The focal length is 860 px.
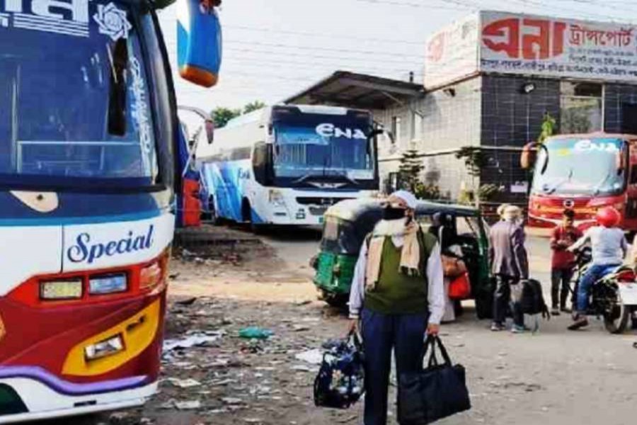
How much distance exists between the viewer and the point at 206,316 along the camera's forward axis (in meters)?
10.8

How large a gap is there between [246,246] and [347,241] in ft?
31.6

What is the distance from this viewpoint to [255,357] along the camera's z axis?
8.44 m

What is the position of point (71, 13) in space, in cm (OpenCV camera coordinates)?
(-138, -111, 478)

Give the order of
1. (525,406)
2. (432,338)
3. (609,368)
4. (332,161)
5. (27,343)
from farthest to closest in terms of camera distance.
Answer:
(332,161) → (609,368) → (525,406) → (432,338) → (27,343)

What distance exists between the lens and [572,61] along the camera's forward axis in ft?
92.0

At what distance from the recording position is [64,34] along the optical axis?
477cm

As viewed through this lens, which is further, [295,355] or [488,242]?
[488,242]

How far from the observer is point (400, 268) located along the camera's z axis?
5.61 metres

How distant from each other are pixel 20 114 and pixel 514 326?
691cm

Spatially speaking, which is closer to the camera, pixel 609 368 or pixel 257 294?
pixel 609 368

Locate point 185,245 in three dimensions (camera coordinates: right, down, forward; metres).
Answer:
(-3.06, 0.75, 19.61)

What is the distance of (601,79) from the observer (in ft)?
93.3

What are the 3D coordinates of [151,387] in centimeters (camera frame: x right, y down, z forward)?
(-95, 99, 486)

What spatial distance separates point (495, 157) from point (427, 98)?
15.5ft

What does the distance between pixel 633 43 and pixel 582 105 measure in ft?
8.72

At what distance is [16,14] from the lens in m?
4.62

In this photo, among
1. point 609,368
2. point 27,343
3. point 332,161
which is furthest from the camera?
point 332,161

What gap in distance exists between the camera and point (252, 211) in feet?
70.4

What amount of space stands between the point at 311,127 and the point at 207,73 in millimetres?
15340

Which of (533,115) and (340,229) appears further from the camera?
(533,115)

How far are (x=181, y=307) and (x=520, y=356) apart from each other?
4809 mm

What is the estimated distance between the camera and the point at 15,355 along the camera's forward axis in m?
4.29
